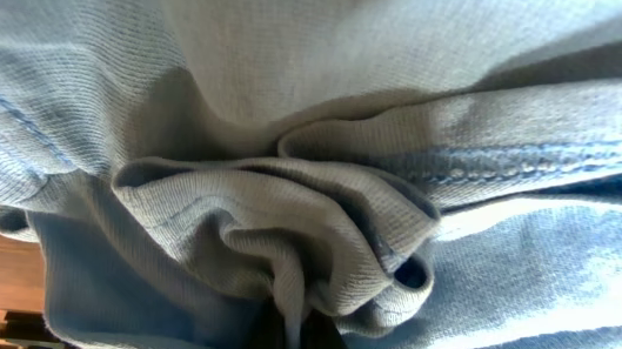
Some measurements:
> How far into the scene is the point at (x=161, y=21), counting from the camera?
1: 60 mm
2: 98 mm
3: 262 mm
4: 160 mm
1: 60 mm
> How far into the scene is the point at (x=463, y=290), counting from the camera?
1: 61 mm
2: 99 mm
2: 99 mm
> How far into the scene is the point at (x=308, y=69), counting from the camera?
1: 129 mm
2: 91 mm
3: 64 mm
3: 64 mm
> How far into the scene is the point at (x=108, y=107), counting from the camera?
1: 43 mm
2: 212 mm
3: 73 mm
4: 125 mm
3: 73 mm
